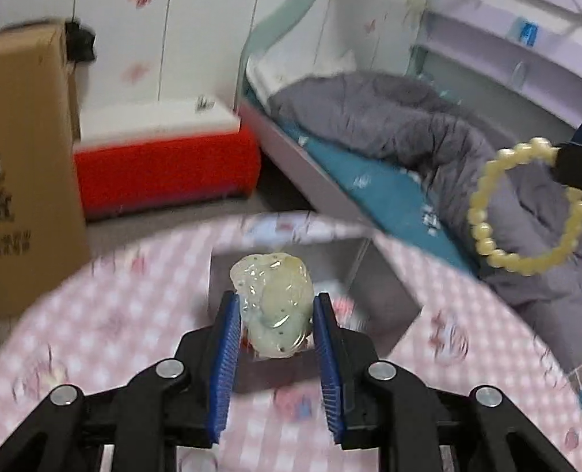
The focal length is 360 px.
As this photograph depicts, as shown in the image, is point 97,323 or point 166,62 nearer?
point 97,323

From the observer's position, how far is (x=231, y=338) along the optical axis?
0.103m

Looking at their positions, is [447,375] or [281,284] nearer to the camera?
[281,284]

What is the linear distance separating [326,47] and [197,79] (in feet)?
2.263

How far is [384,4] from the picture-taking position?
161.1cm

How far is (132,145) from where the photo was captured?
1151 mm

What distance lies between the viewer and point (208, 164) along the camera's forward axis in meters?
1.359

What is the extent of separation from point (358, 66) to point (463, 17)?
28.21 inches

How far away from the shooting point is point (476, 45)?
1562 mm

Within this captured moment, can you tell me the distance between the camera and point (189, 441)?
0.067 m

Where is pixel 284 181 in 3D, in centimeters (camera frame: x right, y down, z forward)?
(-3.1, -27.4, 177.1)

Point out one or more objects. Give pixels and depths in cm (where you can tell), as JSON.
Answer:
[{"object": "grey metal box", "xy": [381, 287], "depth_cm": 29.9}, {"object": "grey quilt", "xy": [448, 160], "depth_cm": 106.8}, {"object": "pink checked table", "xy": [137, 350], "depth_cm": 25.0}, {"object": "bracelet", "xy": [528, 206]}, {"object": "pale green jade pendant", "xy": [273, 307], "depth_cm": 12.6}]

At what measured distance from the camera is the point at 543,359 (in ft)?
1.025

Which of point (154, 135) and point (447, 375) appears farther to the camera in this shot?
point (154, 135)

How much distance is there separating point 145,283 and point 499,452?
30.5cm

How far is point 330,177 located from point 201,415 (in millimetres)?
1090

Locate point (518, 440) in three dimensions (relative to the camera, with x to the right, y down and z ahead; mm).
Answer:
(45, 41, 51)

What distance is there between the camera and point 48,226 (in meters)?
0.795
